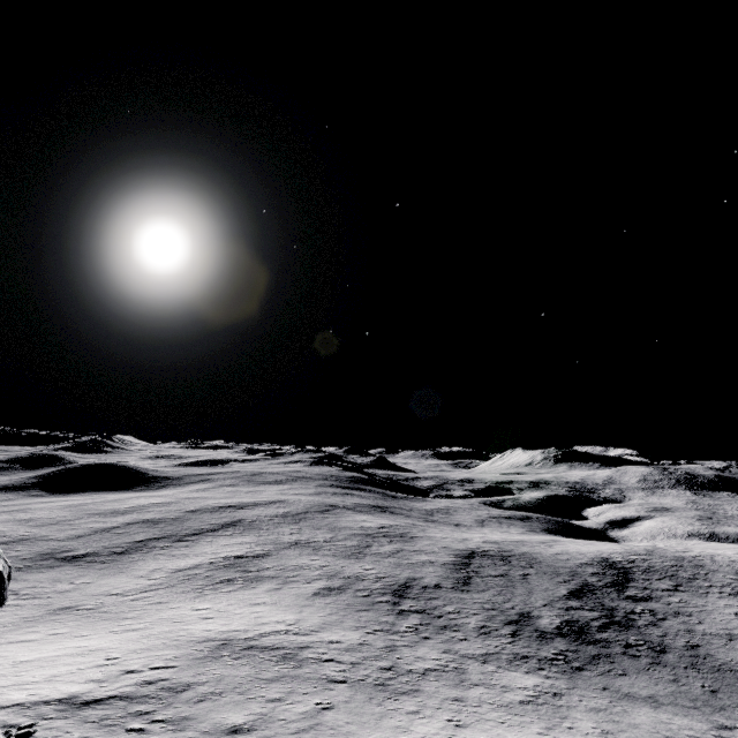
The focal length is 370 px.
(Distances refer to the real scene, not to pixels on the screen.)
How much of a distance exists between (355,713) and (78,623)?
2578cm

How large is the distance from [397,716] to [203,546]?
47250mm

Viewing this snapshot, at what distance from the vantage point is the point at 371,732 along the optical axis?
16578mm

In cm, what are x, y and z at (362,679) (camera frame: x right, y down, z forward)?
(-37, 1792, 2128)

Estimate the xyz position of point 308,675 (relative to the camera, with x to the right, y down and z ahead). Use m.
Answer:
(-3.45, 17.46, 21.05)

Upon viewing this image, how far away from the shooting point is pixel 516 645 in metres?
29.5

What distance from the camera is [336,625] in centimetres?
2930

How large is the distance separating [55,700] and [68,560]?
4341cm

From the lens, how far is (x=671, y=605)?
38.4 m

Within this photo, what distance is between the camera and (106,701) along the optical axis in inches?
674

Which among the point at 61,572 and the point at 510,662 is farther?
the point at 61,572

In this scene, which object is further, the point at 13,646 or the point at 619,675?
the point at 619,675

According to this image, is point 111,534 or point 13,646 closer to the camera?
point 13,646

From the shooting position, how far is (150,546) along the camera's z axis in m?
56.5

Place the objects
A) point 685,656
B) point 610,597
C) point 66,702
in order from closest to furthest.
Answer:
point 66,702
point 685,656
point 610,597

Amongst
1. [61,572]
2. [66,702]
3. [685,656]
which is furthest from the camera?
[61,572]

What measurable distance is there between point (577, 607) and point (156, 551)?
54.6 m

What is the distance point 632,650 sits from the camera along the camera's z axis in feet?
97.7

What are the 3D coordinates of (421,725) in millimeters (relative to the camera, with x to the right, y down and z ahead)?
(2502, 17016, 17594)

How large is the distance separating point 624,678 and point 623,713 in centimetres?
505

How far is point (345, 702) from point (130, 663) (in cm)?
1251

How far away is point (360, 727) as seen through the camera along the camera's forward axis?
55.4ft

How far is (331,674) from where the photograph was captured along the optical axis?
70.6 ft
